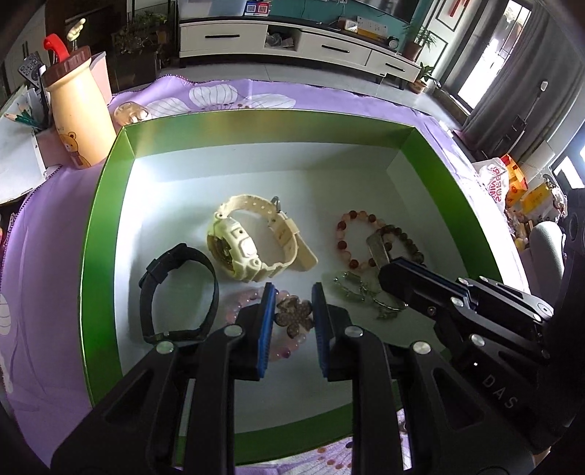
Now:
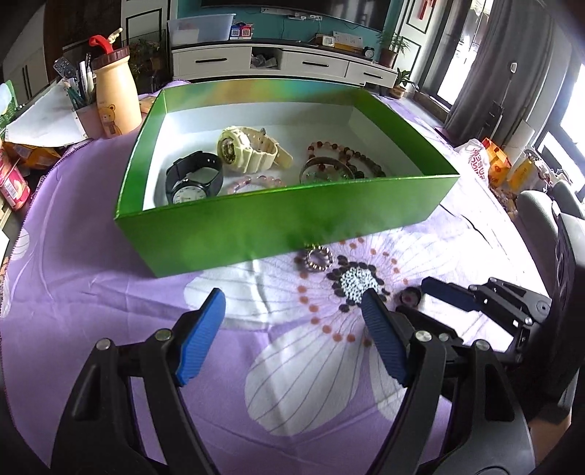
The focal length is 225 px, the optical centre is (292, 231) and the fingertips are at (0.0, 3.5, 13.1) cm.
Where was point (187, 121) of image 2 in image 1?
[165, 166]
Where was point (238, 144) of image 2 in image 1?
[239, 257]
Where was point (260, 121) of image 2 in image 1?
[272, 164]
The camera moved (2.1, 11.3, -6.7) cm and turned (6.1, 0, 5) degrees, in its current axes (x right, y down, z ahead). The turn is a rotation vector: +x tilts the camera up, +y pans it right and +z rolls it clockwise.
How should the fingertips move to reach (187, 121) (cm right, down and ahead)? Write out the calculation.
Same point in image 1: (165, 166)
Lens distortion: too large to triangulate
Depth by eye ≈ 24.0 cm
Right of the camera ≈ -13.5 cm
Down from the camera ≈ -14.1 cm
From the fingertips = (right, down, depth) - fingertips = (-13.5, -14.1, 24.0) - (0.0, 3.5, 13.1) = (-13.5, -17.6, 10.9) cm
Between the fingers? no
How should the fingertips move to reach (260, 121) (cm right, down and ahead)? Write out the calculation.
Same point in image 1: (272, 164)
Lens distortion: too large to triangulate
Depth by eye ≈ 27.9 cm
Right of the camera ≈ -4.4 cm
Down from the camera ≈ -15.1 cm
From the fingertips = (right, down, depth) - fingertips = (-4.4, -15.1, 27.9) - (0.0, 3.5, 13.1) = (-4.4, -18.6, 14.8) cm
Between the fingers? no
